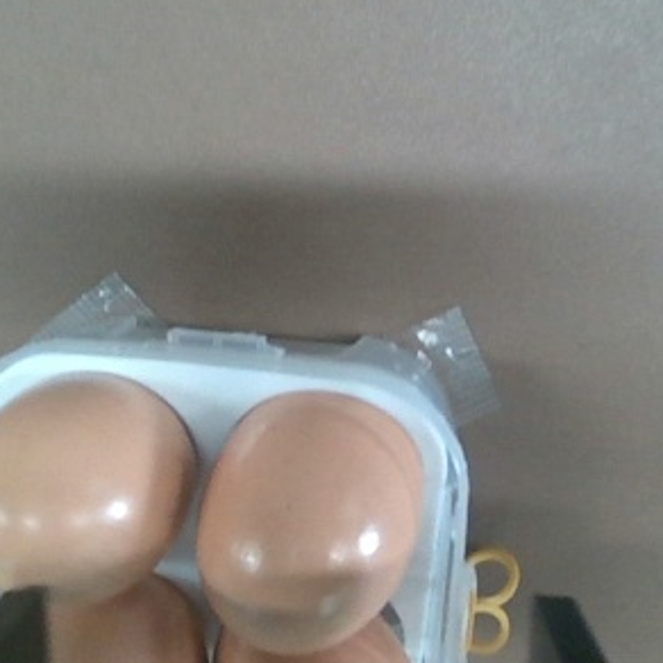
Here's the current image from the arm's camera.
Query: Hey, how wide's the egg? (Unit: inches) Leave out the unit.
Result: 1.5
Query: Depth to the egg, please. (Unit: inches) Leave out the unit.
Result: 5.9
